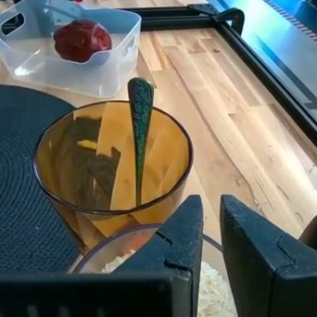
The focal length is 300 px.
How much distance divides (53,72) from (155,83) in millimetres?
155

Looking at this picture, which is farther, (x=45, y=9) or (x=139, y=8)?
(x=139, y=8)

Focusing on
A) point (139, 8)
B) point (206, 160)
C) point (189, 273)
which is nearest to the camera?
point (189, 273)

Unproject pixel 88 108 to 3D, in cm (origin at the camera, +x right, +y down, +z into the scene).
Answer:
(-4.5, -3.3, 20.5)

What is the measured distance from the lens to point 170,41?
0.611 meters

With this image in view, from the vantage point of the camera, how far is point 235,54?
1.916 ft

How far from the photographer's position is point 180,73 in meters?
0.528

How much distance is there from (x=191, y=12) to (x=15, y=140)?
0.482 m

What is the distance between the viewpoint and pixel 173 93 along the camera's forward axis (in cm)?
48.5

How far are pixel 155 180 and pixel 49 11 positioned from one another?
18.55 inches

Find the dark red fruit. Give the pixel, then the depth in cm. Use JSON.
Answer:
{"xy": [82, 38], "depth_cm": 47.0}

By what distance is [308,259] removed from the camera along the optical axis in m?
0.060

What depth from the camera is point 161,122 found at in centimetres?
20.5

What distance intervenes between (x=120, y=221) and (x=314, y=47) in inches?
111.77

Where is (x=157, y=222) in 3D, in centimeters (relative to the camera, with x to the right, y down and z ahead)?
(0.0, 3.5, 17.0)

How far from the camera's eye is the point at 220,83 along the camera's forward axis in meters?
0.511

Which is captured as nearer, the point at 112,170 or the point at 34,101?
the point at 112,170

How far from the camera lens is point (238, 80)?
521mm
